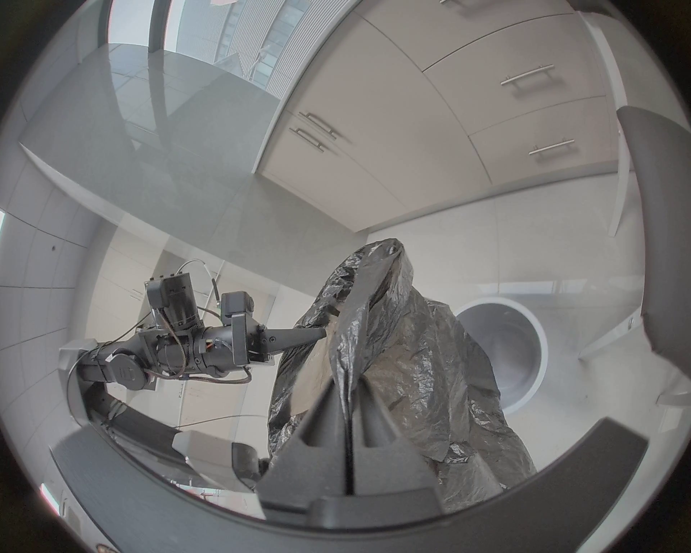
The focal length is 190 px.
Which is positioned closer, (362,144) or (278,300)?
(362,144)

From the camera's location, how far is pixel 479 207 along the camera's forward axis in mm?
654

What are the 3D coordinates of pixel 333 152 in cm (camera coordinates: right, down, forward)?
(-4.4, -45.2, 60.7)

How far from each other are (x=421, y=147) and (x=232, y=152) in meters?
0.848

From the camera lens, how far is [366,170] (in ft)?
2.121

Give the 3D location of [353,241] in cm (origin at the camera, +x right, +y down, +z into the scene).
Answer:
(5.5, -21.1, 114.0)

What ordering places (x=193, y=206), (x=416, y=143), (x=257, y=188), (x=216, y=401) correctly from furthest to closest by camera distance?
(x=216, y=401) → (x=257, y=188) → (x=193, y=206) → (x=416, y=143)

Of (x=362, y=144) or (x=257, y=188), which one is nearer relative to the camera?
(x=362, y=144)

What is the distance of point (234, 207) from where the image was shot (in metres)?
0.737

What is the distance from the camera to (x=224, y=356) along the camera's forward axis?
168mm

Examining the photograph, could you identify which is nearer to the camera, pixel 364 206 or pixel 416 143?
pixel 416 143

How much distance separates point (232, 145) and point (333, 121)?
59.1cm

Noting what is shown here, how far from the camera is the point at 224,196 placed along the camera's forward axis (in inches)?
27.89

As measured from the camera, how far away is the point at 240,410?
1.762m

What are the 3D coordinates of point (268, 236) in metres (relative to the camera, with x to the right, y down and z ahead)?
(-0.360, -0.186, 0.826)

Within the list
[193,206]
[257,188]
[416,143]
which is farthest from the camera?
[257,188]

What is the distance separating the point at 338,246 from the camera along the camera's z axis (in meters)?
1.065

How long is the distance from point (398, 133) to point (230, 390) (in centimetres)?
264.0

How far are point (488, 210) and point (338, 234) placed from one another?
77.1cm

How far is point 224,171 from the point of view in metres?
0.704

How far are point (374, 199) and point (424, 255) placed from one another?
1.107 ft

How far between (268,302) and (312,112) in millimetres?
2126

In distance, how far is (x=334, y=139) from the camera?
1.799ft
